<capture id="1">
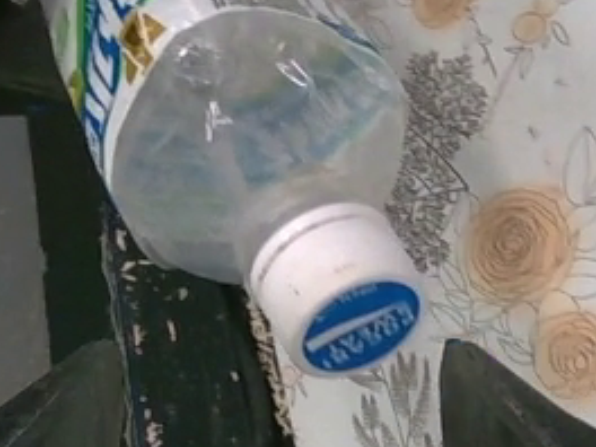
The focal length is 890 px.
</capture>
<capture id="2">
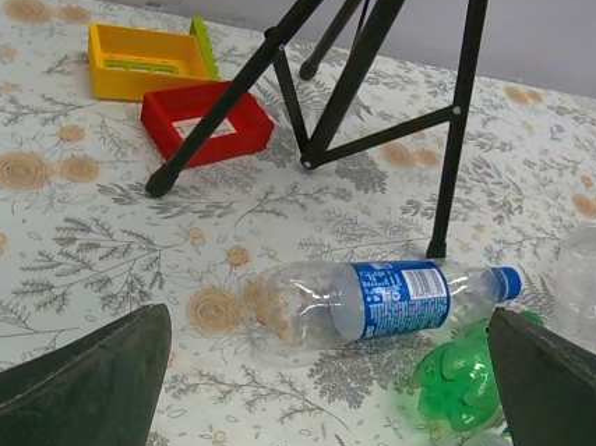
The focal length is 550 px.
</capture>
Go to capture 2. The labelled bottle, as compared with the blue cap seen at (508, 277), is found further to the left in the image.
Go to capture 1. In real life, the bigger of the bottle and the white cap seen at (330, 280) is the bottle.
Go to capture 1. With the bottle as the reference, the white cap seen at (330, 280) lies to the right in the picture.
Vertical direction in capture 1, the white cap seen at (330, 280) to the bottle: up.
